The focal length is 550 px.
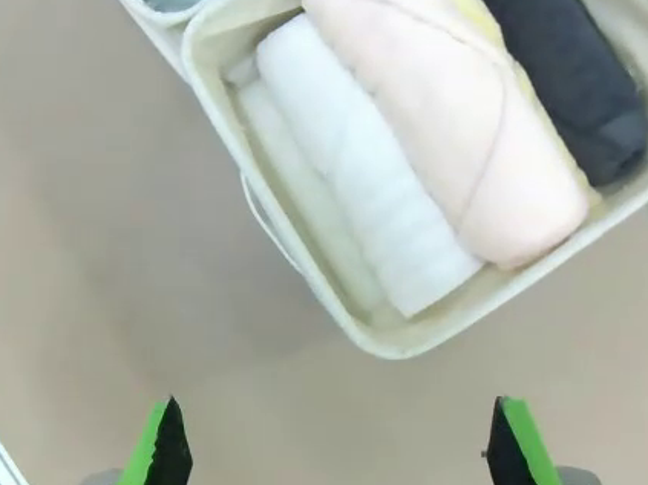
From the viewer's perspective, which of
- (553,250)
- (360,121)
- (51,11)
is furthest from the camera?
(51,11)

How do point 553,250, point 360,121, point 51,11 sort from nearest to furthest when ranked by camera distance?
point 553,250, point 360,121, point 51,11

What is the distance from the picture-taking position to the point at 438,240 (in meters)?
0.336

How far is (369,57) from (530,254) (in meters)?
0.142

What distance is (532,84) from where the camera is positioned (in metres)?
0.362

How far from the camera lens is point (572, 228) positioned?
29.0cm

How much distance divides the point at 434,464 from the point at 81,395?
0.971ft

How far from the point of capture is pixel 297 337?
423 mm

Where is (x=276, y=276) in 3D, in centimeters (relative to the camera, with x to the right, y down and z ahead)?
(-3.6, 2.5, 42.2)

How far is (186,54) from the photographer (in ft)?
0.911

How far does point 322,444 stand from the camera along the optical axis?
42.4 cm

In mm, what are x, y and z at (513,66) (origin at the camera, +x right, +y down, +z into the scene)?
(127, -119, 350)

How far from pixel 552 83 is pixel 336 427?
1.000 ft

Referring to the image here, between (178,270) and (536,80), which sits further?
(178,270)

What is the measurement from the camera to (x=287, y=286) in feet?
1.385

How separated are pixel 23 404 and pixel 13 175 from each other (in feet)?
0.645

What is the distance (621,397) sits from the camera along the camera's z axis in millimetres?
429

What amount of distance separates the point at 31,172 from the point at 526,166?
14.82 inches

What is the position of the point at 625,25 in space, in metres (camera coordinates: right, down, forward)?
(0.210, -0.154, 0.330)

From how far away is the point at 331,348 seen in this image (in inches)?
16.66

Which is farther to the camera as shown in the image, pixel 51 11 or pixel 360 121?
pixel 51 11

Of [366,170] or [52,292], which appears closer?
[366,170]

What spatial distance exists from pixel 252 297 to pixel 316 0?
223mm
